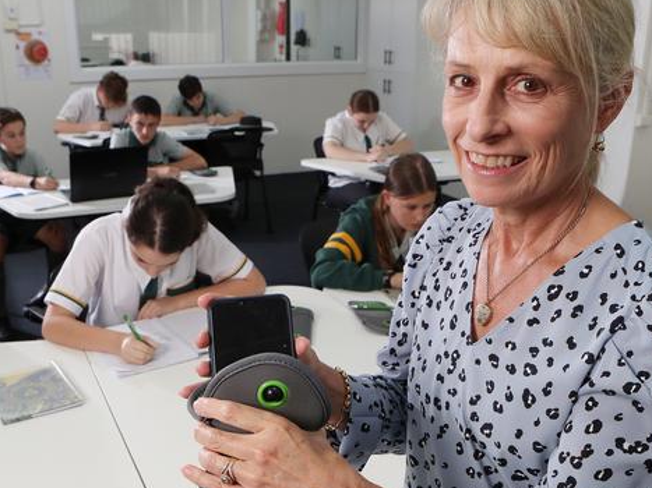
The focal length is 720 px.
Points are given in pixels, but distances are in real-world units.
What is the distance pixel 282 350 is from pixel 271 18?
7.44 meters

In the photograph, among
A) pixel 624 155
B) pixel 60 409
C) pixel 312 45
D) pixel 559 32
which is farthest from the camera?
pixel 312 45

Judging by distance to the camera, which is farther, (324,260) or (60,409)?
(324,260)

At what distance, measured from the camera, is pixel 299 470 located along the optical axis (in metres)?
0.73

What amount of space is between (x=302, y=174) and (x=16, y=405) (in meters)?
6.49

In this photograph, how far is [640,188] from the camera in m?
5.35

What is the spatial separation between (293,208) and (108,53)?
241 cm

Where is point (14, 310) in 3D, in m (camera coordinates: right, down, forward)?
(-1.91, 0.41, 4.35)

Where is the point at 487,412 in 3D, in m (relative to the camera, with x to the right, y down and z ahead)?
(0.20, 0.20, 0.87)

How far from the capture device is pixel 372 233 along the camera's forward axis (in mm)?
2807

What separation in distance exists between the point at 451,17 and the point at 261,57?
24.2 ft

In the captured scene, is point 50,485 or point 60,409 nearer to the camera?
point 50,485

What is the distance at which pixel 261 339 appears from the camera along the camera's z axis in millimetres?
1115

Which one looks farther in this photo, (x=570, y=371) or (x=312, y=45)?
(x=312, y=45)

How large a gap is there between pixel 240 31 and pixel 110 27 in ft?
4.59

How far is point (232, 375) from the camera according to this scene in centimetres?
82

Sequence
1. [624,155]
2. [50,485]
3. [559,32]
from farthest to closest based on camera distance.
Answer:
[624,155] > [50,485] > [559,32]

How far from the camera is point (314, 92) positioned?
26.3 feet

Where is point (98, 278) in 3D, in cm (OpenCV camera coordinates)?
(-76, 11, 237)

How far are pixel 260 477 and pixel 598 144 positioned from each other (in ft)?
1.90

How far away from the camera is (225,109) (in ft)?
22.8

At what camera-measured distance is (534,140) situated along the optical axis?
0.82 meters

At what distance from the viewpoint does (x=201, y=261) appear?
2.60m
